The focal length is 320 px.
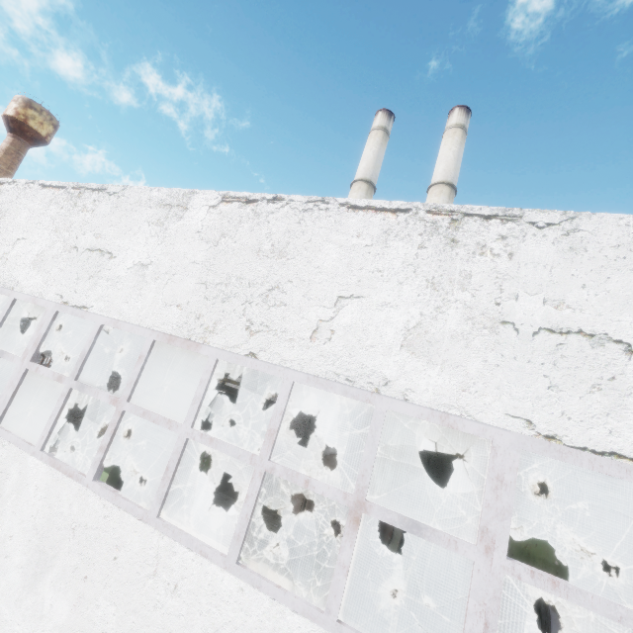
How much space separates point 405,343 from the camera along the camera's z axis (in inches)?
158

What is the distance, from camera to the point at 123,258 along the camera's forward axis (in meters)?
6.10

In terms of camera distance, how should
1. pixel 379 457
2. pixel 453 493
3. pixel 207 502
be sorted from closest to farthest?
pixel 379 457 < pixel 207 502 < pixel 453 493

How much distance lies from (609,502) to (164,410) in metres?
13.8

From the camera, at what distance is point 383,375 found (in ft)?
13.0

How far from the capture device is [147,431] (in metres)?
12.2

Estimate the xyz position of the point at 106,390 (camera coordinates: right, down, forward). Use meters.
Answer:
(-11.57, 4.06, 17.42)

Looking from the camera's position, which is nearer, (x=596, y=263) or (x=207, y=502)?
(x=596, y=263)

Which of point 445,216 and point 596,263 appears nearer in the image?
point 596,263

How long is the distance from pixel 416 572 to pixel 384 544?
3.28 ft

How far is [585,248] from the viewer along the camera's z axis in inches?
148

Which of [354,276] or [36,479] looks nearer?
[354,276]

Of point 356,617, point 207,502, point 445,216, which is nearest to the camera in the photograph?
point 445,216

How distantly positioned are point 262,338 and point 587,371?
3889mm

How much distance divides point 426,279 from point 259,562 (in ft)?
31.2

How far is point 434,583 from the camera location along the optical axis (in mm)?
11148

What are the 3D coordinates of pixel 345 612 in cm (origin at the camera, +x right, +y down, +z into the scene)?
(74, 752, 803)

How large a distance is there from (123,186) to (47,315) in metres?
3.06

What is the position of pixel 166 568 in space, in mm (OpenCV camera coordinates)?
(-1881, 3160, 3973)

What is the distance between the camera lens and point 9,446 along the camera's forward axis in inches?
212

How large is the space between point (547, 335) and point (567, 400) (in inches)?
27.9

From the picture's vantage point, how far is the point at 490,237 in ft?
13.6

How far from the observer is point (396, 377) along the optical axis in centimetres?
391
